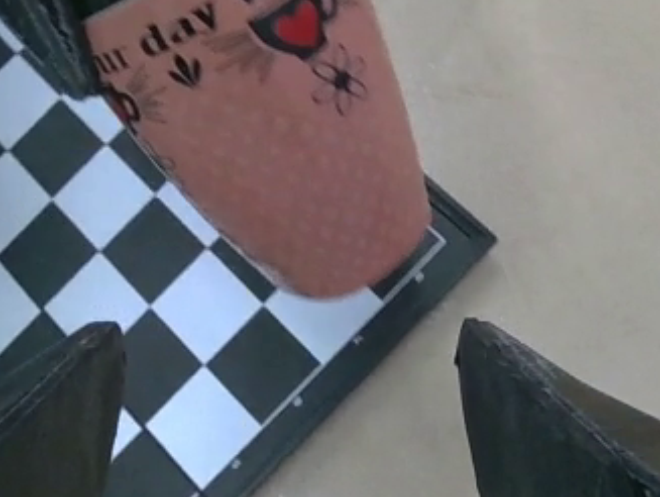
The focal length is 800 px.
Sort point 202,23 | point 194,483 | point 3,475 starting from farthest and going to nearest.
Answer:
point 194,483 → point 202,23 → point 3,475

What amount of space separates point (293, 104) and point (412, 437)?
7.78 inches

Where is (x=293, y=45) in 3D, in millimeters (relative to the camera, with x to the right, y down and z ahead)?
(-8, -43, 168)

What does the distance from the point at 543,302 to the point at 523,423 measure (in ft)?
0.775

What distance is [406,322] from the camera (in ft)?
1.061

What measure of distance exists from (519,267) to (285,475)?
133 mm

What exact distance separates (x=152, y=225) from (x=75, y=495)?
0.781ft

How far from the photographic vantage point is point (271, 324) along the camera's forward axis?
331 millimetres

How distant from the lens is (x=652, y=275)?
0.333 m

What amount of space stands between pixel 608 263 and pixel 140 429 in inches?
8.17

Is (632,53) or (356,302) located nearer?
(356,302)

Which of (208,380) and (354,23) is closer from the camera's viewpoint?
(354,23)

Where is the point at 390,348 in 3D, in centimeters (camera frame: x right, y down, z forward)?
(2.4, 4.0, 32.2)

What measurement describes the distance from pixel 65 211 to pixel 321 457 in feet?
0.520

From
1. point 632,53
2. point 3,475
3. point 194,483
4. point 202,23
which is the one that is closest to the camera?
point 3,475

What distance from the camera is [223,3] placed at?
16.0cm

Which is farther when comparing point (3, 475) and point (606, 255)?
point (606, 255)

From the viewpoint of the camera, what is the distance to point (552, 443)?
0.098 metres

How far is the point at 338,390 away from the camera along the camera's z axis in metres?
0.321

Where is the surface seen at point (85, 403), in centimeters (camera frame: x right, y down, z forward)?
(-3.9, 2.4, 12.4)

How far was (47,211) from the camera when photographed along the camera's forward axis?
35.8 cm

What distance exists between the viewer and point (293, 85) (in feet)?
0.564

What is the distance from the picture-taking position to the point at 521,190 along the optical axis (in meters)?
0.349
